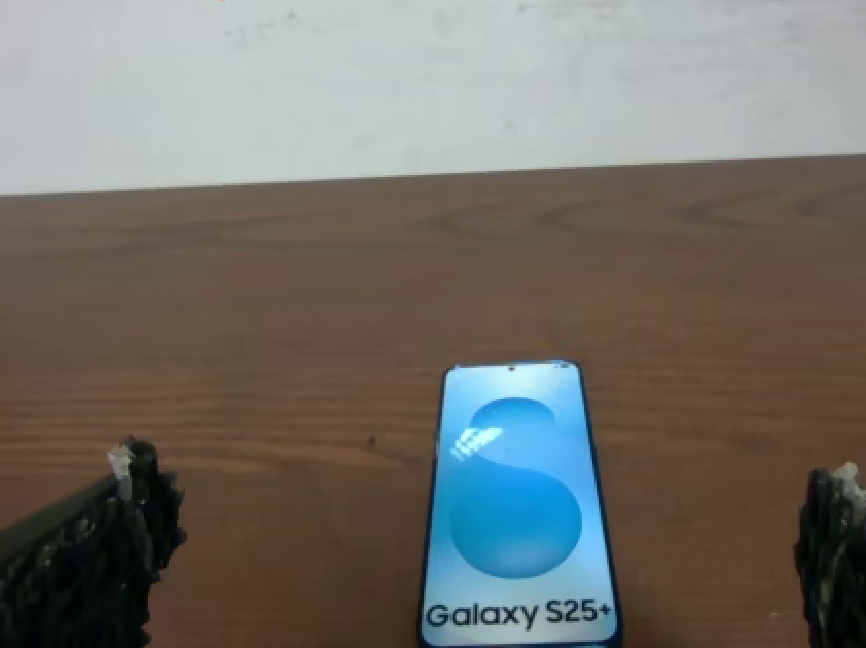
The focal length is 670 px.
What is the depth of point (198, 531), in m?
0.29
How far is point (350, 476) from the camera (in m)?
0.32
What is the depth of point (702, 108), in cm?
58.9
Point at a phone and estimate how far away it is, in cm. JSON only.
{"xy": [519, 585], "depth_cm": 25.4}
